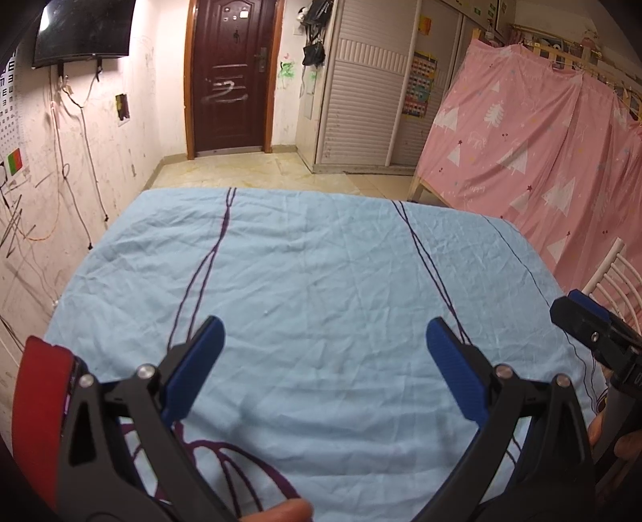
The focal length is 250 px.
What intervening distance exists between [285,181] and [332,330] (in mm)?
1930

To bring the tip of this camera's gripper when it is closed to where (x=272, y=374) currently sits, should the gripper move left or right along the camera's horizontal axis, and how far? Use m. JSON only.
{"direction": "left", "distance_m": 0.031}

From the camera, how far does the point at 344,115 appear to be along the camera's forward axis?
1.847 m

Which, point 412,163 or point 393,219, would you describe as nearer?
point 393,219

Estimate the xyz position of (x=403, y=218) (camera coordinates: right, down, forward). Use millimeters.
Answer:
(94, -42, 285)

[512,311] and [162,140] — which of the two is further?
[162,140]

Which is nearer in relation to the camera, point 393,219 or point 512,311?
point 512,311

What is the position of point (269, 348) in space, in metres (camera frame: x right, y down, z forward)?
(-0.035, 0.059, 0.144)

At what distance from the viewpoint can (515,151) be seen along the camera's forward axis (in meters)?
1.044

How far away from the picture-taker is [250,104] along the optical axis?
6.740 ft

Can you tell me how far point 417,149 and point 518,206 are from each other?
1.514 m

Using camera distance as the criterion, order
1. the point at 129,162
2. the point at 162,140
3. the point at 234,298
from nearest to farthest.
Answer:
the point at 234,298 < the point at 129,162 < the point at 162,140

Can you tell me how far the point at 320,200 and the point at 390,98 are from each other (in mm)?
2109

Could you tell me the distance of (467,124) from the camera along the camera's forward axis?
1.301 meters

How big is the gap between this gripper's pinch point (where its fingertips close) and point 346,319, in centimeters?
4.4

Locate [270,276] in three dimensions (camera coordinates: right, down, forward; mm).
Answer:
(-43, 18, 190)

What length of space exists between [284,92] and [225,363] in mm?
2559

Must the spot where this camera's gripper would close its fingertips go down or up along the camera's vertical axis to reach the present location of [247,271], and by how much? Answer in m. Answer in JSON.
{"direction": "up", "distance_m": 0.021}

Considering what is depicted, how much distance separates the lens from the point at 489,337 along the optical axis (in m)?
0.167

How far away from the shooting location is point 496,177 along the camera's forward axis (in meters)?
1.188

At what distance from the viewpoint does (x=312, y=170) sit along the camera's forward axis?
2.124 m

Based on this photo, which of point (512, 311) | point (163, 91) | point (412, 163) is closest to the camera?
point (512, 311)

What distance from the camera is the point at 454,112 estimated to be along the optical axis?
1.371 metres

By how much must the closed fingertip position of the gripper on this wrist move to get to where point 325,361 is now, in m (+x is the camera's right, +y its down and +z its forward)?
(0.000, 0.032, 0.012)

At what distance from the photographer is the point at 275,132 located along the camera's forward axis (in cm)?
233.5

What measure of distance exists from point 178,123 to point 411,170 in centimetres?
247.1

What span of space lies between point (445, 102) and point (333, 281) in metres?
1.875
